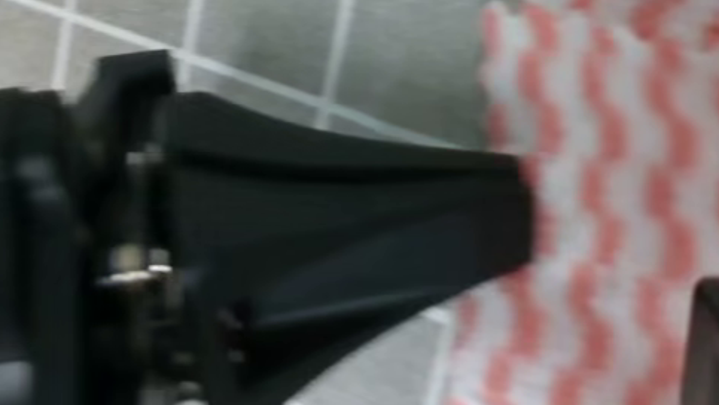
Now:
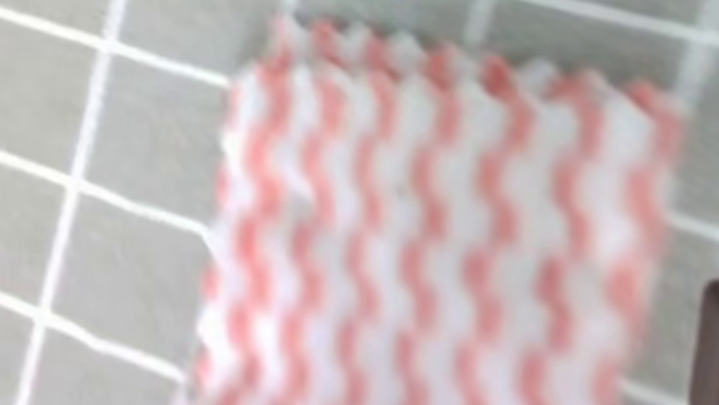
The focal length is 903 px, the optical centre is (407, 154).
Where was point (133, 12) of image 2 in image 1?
out of view
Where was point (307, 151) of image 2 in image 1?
[578, 55]
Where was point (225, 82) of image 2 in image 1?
out of view
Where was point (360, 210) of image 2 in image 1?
[643, 121]
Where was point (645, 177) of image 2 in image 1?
out of view
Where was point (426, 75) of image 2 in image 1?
out of view
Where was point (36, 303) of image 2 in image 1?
hidden
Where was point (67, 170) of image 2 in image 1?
[308, 86]
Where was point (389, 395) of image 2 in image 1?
[674, 333]
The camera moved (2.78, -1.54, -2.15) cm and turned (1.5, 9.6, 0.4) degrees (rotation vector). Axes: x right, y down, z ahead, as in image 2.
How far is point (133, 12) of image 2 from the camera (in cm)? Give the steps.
Match in image 1: out of view, so can't triangulate
Depth ≈ 23.6 cm
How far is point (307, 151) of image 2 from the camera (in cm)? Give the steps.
Match in image 1: (578, 55)
Lens distortion: small
Without the rotation = (578, 55) rotated by (-1.5, -9.6, -0.4) degrees = (424, 80)
Parallax in x = 424 - 307 = 117 px
Pixels from centre = 424 - 407 = 17 px
Depth = (focal length × move right - pixels from centre × move ahead) / parallax = (903 × 2.78 - 17 × (-2.15)) / 117 = (2510.34 - (-36.55)) / 117 = 2546.89 / 117 = 21.8 cm
